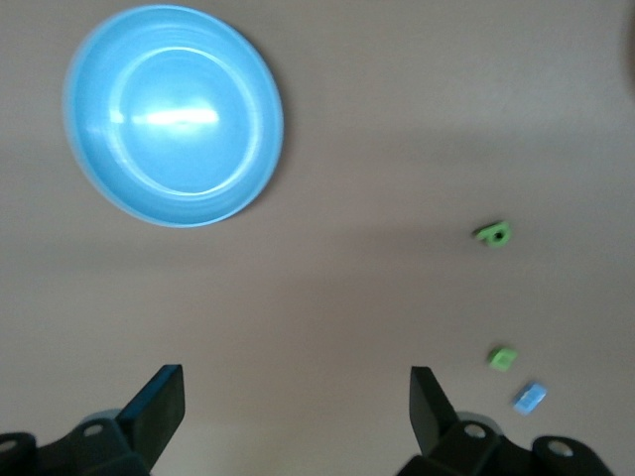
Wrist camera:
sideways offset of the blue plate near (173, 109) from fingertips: left 0.133 m
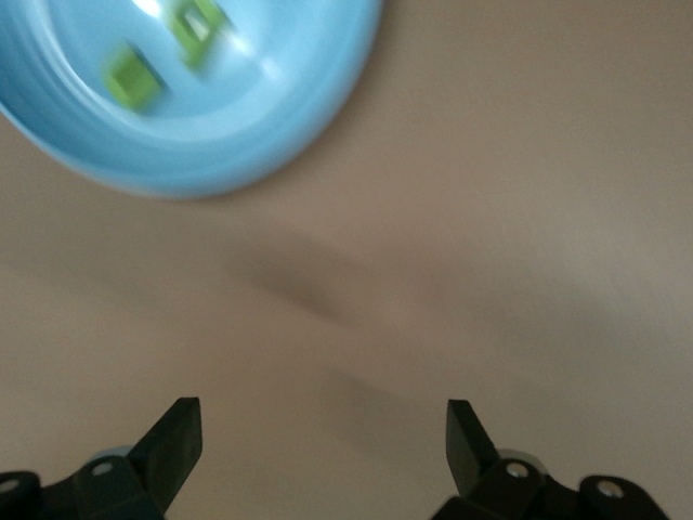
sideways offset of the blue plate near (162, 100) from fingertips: left 0.083 m
